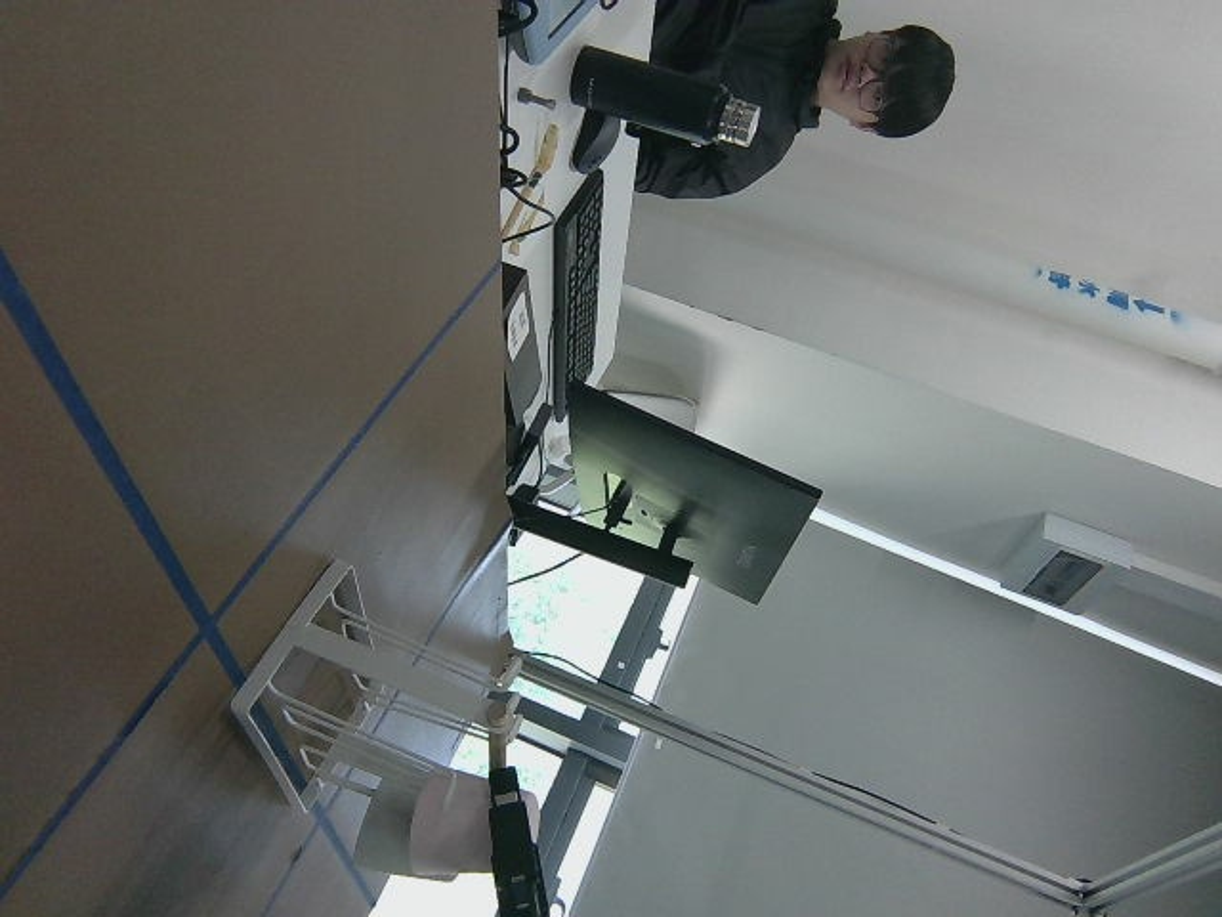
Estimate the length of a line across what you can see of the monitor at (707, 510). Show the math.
Physical size ≈ 30.9 cm
Endpoints: (573, 450), (789, 547)
Size in the image = √((789 - 573)² + (547 - 450)²) = 237 px
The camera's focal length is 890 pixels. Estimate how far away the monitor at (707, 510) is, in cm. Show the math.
Distance from the camera = focal length · physical size / size in the image = 890 · 30.9 / 237 = 116.0 cm
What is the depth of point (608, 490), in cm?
125.8
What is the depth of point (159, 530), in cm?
46.6
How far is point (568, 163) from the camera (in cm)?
116.0
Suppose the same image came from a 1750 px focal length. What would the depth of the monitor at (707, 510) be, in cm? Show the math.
Distance from the camera = focal length · physical size / size in the image = 1750 · 30.9 / 237 = 228.2 cm
